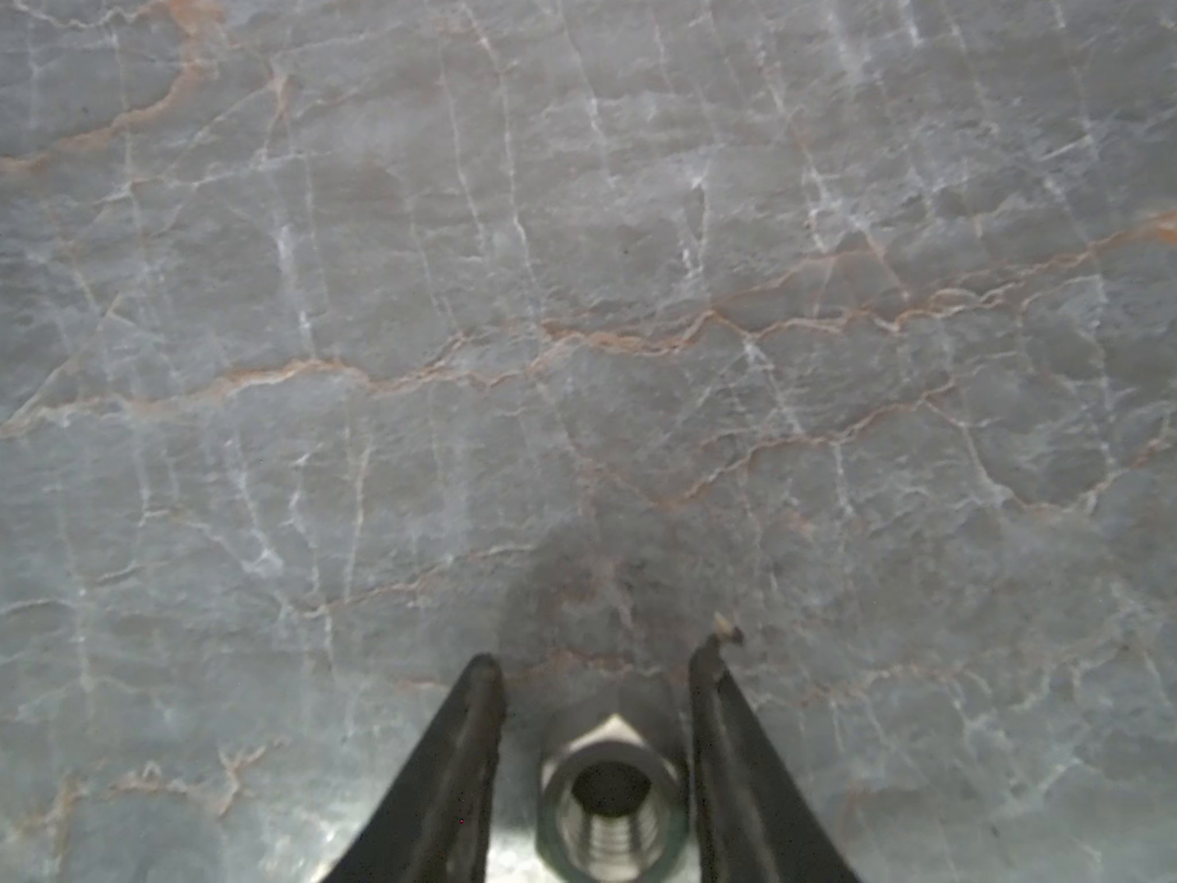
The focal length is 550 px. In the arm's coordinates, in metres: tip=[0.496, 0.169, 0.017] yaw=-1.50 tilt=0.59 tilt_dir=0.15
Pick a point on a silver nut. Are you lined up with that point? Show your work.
Silver nut: at (612, 802)
Spot straight below the gripper: (587, 690)
Offset right in the image: about 0.005 m
Offset up in the image: about -0.017 m
Image right, in the arm's axes = (cos(yaw), sin(yaw)) = (cos(-1.50), sin(-1.50)) = (0.071, -0.997)
Image up, in the arm's axes = (-sin(yaw), cos(yaw)) = (0.997, 0.071)
Move = offset right * image right + offset up * image up = 0.005 * (0.071, -0.997) + (-0.017) * (0.997, 0.071) = (-0.017, -0.006) m
New position = tip + move = (0.496, 0.169) + (-0.017, -0.006) = (0.479, 0.163) m
Distance to move = sqrt((-0.017)^2 + (-0.006)^2) = 0.018 m
Lined up (within 0.02 m)? 0.018 < 0.02, so yes
